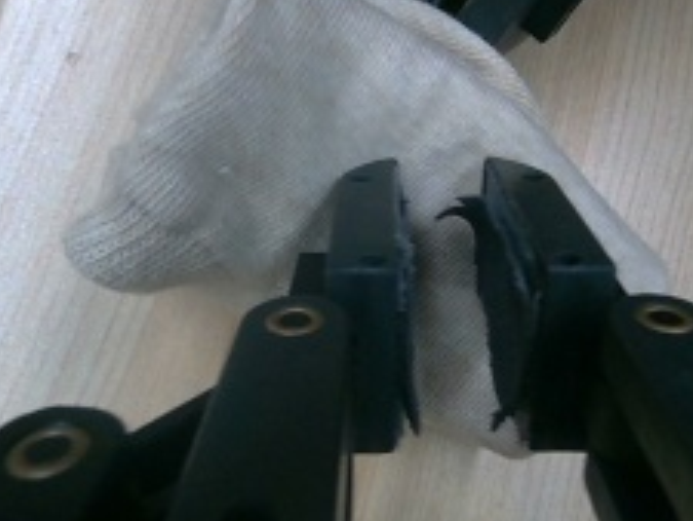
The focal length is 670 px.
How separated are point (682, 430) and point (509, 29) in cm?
7.3

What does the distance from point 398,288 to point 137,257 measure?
1.40 inches

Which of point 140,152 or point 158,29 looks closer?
point 140,152

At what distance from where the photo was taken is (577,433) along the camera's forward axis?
0.08 metres

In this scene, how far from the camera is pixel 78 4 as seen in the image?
131 millimetres

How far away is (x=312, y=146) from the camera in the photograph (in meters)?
0.08

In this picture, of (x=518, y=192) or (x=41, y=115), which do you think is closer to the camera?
(x=518, y=192)

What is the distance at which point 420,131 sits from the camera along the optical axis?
0.285ft

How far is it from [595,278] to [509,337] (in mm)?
14

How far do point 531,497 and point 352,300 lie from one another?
0.08 m

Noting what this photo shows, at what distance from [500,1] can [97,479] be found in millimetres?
85

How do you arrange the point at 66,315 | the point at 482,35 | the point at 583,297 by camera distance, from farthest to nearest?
the point at 66,315, the point at 482,35, the point at 583,297

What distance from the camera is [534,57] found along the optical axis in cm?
13.7

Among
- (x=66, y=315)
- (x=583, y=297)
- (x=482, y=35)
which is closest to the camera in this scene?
(x=583, y=297)

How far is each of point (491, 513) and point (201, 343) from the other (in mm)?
64

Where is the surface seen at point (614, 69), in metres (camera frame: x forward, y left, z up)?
(0.138, -0.058, 0.041)

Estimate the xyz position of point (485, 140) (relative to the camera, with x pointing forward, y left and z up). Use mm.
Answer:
(88, -19, 16)

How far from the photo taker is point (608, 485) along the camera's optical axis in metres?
0.07

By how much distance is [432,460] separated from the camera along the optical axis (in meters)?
0.13

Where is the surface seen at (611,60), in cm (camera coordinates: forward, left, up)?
(13.8, -5.7, 4.3)

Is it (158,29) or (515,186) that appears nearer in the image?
(515,186)

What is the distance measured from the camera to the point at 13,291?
0.13 meters

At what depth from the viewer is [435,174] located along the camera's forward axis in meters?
0.09
